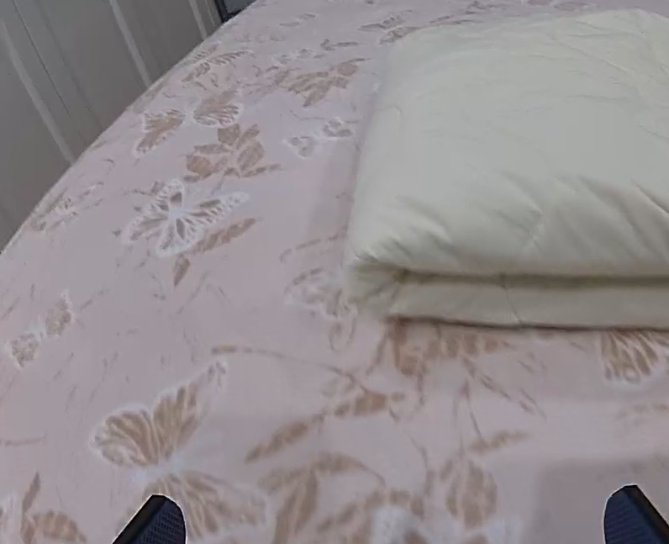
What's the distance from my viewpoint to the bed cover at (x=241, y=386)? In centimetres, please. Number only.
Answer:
30.3
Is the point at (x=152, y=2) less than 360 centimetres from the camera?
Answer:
yes
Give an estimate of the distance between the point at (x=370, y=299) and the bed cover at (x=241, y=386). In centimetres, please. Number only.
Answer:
9.3
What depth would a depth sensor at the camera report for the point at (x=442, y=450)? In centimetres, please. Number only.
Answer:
24.6
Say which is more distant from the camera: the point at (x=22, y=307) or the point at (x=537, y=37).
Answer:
point at (x=22, y=307)
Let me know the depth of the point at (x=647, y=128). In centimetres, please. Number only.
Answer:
23.6
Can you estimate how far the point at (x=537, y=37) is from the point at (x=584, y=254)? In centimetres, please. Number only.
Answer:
18.8
